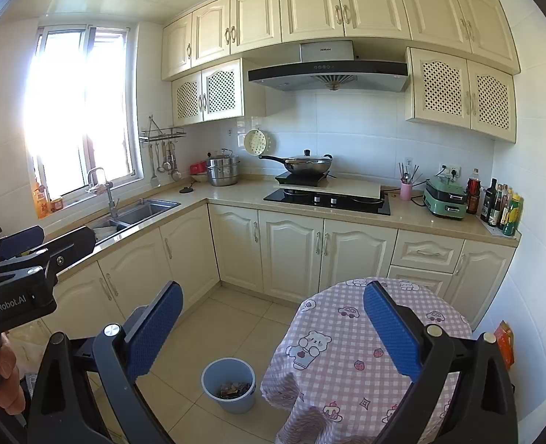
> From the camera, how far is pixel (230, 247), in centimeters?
158.7
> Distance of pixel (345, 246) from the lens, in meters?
1.197
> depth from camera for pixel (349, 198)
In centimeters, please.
127.0
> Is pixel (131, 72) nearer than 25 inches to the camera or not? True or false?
False
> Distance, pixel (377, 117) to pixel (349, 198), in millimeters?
657
